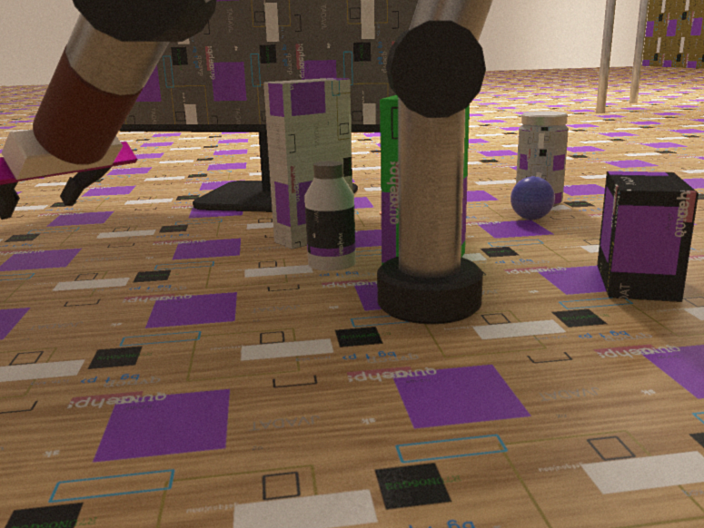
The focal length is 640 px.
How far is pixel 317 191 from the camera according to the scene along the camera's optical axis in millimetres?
641

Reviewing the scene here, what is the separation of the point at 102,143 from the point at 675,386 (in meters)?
0.427

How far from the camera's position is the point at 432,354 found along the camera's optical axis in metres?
0.476

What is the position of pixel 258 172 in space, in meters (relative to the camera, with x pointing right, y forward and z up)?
(-0.172, 1.189, 0.168)

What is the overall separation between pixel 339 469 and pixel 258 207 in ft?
1.958

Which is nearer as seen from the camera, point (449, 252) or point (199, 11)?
point (199, 11)

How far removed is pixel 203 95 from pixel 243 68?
0.076 metres

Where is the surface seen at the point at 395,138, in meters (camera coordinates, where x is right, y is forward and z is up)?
(0.040, 0.588, 0.115)

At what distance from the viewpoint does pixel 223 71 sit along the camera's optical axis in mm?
932

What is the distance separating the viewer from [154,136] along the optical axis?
68.22 inches

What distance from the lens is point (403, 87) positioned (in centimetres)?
47.1

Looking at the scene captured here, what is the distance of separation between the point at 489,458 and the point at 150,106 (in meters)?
0.804

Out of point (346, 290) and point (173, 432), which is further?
point (346, 290)

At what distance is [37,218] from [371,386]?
66.8cm

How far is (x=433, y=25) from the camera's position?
457mm

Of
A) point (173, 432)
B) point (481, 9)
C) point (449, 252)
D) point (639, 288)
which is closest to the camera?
point (173, 432)

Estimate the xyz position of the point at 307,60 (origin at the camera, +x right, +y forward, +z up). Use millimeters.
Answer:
(-62, 901, 285)

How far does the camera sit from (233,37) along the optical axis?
0.914m

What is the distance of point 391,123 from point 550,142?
0.351 metres

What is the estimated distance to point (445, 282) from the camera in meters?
0.519

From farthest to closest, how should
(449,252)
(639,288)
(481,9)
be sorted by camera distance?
(639,288), (449,252), (481,9)

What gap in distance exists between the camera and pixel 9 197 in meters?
0.490
